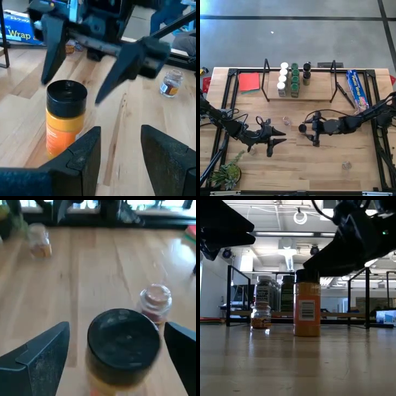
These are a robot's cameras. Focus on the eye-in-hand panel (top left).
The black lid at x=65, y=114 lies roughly 9.3 cm from the fingertips.
